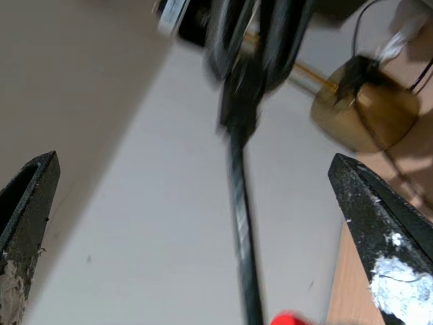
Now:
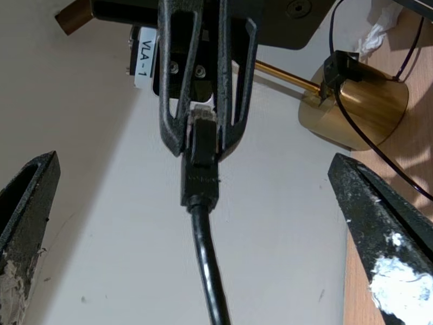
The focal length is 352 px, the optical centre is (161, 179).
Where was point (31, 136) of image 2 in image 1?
[51, 94]
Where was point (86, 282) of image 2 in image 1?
[92, 244]
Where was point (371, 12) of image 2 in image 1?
[394, 21]
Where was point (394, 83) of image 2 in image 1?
[406, 95]
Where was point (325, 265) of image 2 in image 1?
[317, 258]
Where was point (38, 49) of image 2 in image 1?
[66, 7]
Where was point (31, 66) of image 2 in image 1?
[58, 23]
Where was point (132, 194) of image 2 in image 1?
[145, 165]
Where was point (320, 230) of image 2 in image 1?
[317, 225]
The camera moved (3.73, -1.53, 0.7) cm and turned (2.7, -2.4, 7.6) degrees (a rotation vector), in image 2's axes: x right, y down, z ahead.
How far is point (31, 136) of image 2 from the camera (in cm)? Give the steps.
Match in image 1: (51, 94)
Lens distortion: small
Without the rotation = (51, 94) rotated by (-2.7, 2.4, -7.6) degrees = (59, 126)
Parallax in x = 59 - 31 = 28 px
Pixels from centre = 59 - 161 = -102 px
Depth = (focal length * move right - pixels from centre * move ahead) / parallax = (352 * 3.73 - (-102) * 0.7) / 28 = (1312.96 - (-71.4)) / 28 = 1384.36 / 28 = 49.4 cm
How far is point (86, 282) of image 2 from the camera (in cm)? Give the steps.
Match in image 1: (92, 244)
Lens distortion: small
Without the rotation = (92, 244) rotated by (-2.7, 2.4, -7.6) degrees = (117, 268)
Parallax in x = 117 - 86 = 31 px
Pixels from centre = 117 - 161 = -44 px
Depth = (focal length * move right - pixels from centre * move ahead) / parallax = (352 * 3.73 - (-44) * 0.7) / 31 = (1312.96 - (-30.8)) / 31 = 1343.76 / 31 = 43.3 cm
